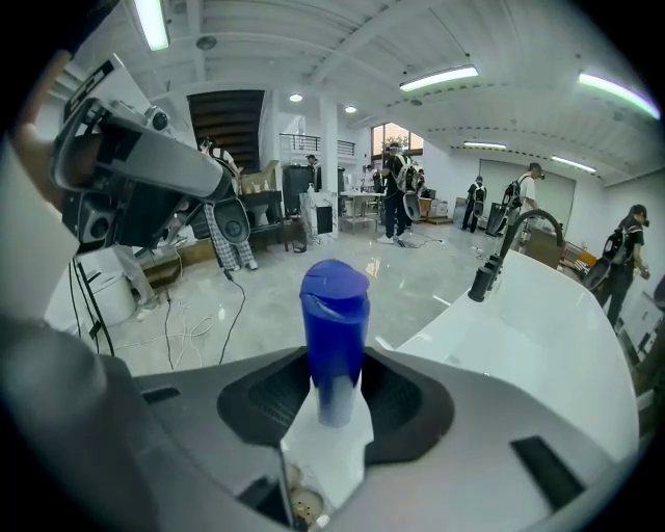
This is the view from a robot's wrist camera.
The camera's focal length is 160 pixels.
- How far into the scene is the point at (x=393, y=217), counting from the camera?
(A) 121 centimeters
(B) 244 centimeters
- B
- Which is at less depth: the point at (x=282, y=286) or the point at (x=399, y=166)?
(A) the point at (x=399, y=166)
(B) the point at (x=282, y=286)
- B
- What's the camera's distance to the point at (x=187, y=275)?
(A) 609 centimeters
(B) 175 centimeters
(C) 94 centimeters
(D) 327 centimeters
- B
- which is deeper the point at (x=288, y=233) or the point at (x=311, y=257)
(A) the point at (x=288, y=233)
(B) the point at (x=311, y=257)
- A
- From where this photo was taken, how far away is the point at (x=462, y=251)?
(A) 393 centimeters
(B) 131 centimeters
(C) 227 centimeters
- C
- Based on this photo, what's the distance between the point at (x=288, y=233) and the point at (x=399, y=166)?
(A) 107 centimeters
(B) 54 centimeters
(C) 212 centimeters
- C
